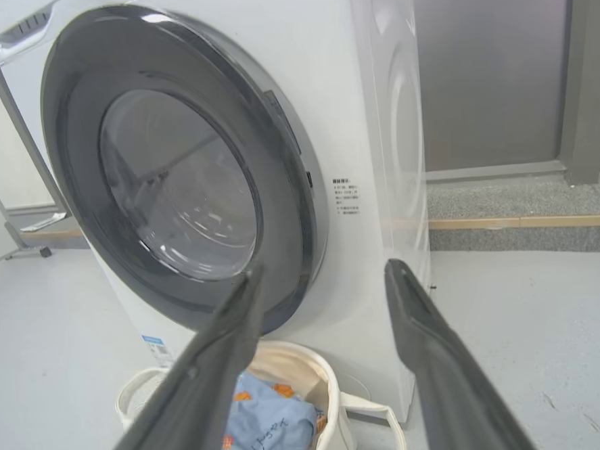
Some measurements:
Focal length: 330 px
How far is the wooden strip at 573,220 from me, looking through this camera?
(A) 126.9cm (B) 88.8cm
B

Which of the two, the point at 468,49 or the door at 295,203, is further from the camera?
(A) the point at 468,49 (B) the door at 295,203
A

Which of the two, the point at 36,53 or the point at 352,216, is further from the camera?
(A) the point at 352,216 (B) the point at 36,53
B

